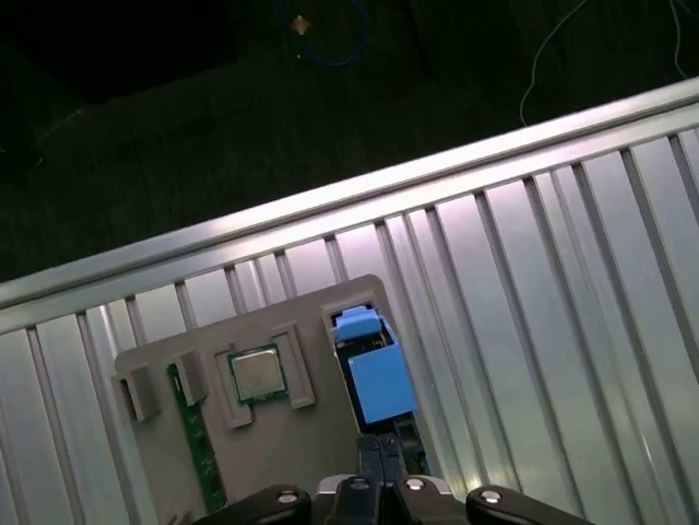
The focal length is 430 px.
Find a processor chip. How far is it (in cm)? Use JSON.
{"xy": [256, 366], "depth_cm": 30.3}
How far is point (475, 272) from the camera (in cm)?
32.6
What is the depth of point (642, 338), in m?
0.32
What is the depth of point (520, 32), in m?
1.19
